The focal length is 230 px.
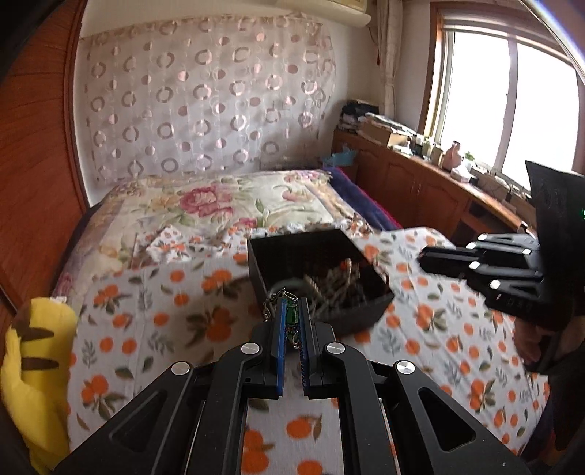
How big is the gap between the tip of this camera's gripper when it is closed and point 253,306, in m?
0.137

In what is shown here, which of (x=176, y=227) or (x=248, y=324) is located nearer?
(x=248, y=324)

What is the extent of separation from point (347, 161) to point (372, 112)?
0.618 m

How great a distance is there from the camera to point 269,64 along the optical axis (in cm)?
143.8

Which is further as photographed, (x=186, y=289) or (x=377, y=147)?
(x=377, y=147)

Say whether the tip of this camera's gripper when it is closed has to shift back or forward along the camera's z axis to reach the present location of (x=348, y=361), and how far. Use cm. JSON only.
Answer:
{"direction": "back", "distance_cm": 5.9}

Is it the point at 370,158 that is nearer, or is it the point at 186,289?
the point at 186,289

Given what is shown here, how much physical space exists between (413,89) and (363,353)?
7.296ft

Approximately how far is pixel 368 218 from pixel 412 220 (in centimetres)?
64.5

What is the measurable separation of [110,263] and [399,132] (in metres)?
1.940

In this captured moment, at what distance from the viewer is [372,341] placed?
22.9 cm

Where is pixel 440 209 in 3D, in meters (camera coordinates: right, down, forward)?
(0.950, -0.251, 1.206)

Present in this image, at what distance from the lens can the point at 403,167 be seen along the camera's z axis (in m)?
1.418

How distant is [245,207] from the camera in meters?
0.992

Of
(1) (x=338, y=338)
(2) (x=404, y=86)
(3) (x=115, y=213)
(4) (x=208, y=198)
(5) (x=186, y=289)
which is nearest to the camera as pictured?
(1) (x=338, y=338)

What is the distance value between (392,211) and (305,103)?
1250 millimetres

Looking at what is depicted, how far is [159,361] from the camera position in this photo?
0.181 m

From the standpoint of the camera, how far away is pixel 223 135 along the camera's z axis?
1.720 metres

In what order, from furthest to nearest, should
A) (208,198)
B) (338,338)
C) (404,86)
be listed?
(404,86) → (208,198) → (338,338)

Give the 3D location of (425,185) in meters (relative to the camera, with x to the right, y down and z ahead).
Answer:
(0.893, -0.420, 1.273)

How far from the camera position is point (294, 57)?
144.8 cm

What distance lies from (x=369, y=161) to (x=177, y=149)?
1.649 m

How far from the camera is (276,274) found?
29.0 centimetres

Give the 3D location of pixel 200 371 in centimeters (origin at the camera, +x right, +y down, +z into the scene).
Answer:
(-3.3, 4.5, 6.9)

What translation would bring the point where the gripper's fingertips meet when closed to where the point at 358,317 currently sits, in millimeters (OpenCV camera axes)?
(66, 33, 79)

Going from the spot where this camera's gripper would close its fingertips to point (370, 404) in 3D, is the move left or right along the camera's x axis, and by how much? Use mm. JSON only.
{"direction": "right", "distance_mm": 23}

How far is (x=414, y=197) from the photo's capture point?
4.543 ft
